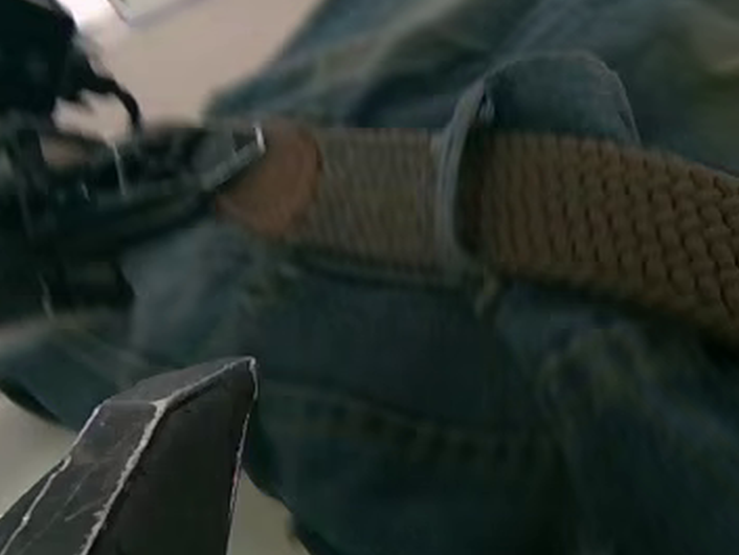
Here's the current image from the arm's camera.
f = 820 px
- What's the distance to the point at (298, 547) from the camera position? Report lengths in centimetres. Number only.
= 22.7
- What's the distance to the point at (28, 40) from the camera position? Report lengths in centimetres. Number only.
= 27.5
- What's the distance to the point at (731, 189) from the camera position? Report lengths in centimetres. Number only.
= 13.2
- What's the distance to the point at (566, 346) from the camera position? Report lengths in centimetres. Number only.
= 15.0
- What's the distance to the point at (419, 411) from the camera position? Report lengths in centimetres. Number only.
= 17.9
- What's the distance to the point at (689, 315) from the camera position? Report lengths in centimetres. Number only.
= 12.3
